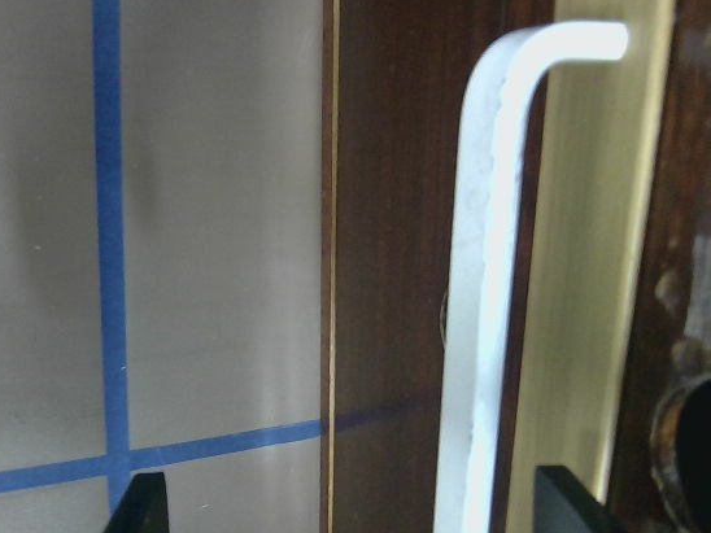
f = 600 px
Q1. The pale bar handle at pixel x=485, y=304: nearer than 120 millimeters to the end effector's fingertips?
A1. Yes

